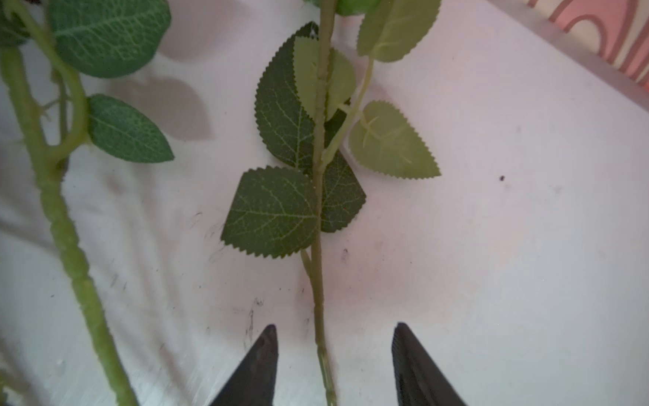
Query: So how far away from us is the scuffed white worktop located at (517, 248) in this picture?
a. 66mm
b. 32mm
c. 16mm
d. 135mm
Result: d.
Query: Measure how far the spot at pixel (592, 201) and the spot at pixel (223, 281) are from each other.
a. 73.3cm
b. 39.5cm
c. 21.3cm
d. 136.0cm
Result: c.
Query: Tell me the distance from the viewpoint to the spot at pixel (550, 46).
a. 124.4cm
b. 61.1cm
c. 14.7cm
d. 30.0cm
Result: c.
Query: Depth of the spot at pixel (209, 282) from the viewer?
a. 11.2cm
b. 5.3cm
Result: a.
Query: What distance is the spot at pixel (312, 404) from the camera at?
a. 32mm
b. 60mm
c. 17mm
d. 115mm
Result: d.
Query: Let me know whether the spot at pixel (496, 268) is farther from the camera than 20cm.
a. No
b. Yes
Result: a.
